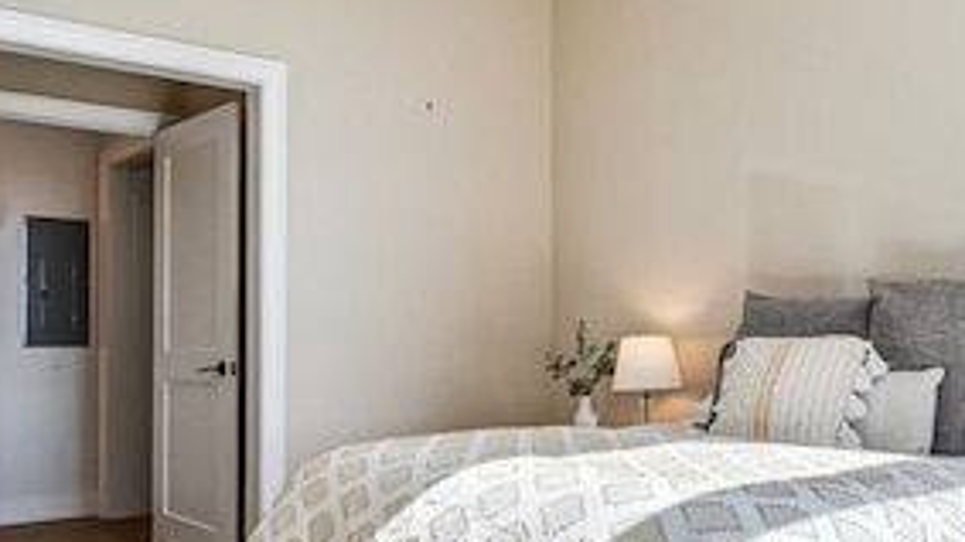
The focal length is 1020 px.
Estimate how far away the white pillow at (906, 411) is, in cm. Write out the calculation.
Edge pixels: (901, 369), (901, 453)
Actual size ≈ 24.2 cm
Apparent size = 453 - 369 = 84 px
Depth = focal length * actual size / apparent size = 1020 * 24.2 / 84 = 293.9 cm
